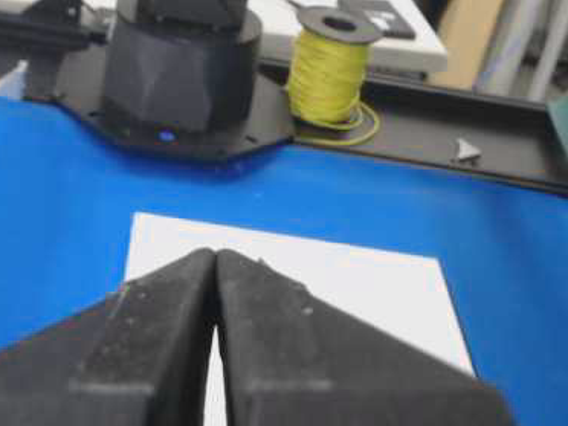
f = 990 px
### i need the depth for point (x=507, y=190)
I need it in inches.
27.4 inches.

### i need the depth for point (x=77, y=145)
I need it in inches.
25.0 inches.

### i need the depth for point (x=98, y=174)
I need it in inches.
23.9 inches.

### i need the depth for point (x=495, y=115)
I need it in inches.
31.9 inches.

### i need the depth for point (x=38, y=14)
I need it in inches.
32.2 inches.

